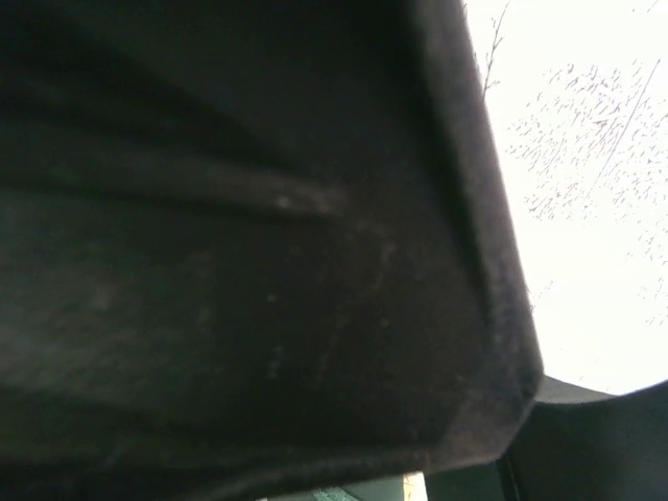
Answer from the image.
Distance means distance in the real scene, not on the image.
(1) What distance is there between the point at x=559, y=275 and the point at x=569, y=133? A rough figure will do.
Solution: 4 cm
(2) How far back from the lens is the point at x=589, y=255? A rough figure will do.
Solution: 13 cm
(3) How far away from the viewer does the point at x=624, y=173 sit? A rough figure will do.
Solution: 12 cm
